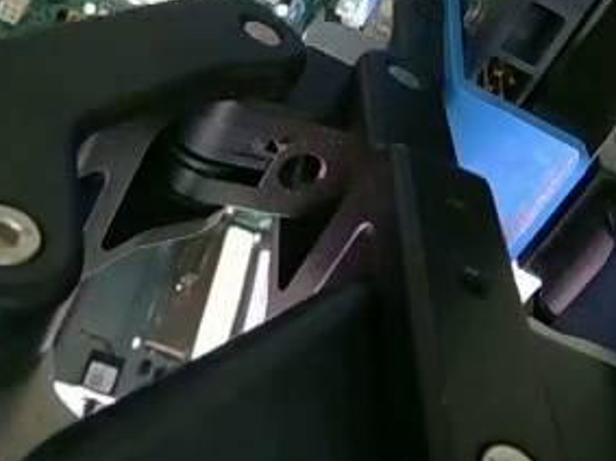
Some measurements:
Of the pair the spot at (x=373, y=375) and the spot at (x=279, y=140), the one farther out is the spot at (x=279, y=140).
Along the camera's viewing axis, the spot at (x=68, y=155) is 80mm out.
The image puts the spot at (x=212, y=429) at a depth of 68mm.
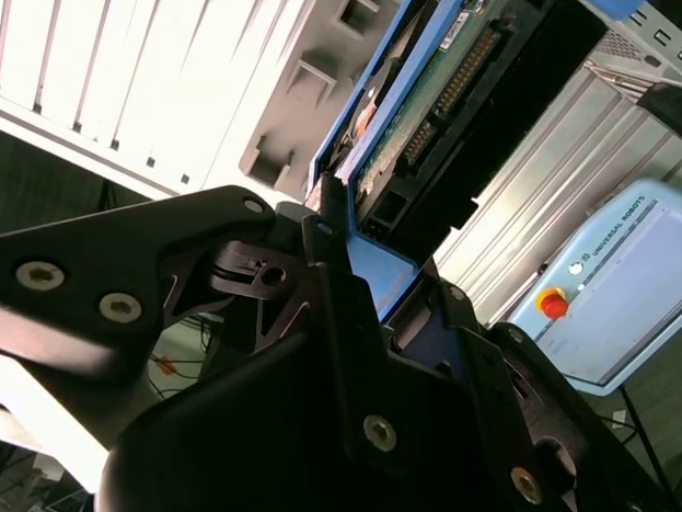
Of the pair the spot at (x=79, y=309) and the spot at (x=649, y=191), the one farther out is the spot at (x=649, y=191).
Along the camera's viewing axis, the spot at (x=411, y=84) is 140mm out.
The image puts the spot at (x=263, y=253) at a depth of 105mm.
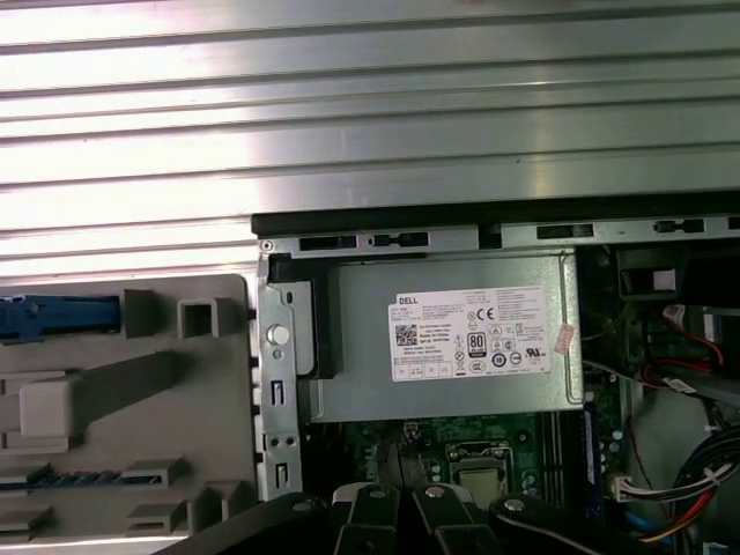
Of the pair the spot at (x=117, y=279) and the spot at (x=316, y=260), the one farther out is the spot at (x=117, y=279).
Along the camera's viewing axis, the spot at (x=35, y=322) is 255mm out.
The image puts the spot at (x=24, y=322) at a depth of 246mm.
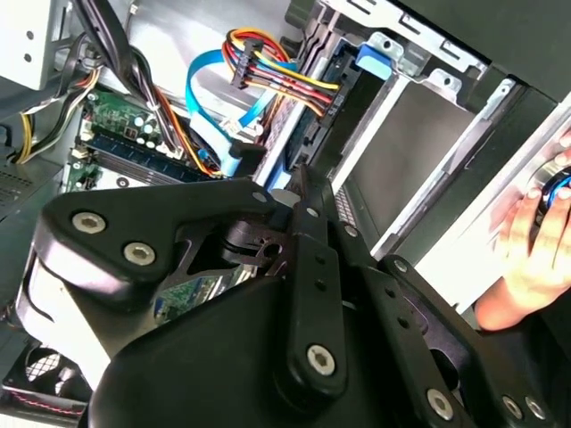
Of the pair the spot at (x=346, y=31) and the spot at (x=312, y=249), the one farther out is the spot at (x=346, y=31).
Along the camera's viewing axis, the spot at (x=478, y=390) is 84mm out.
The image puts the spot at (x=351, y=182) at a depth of 339mm.
